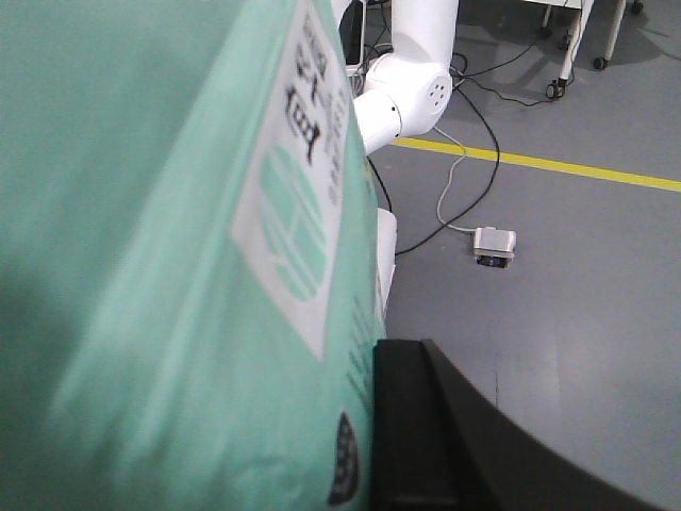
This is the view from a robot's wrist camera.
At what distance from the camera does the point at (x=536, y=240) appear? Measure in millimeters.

1686 mm.

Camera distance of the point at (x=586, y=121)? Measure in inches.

84.5 in.

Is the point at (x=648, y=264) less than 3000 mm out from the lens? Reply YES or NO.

YES.

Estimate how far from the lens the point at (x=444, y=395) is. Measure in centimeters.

9.1 cm.

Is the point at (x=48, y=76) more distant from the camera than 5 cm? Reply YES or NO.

YES.

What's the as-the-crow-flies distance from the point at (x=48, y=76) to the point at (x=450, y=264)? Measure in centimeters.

157.5 cm.

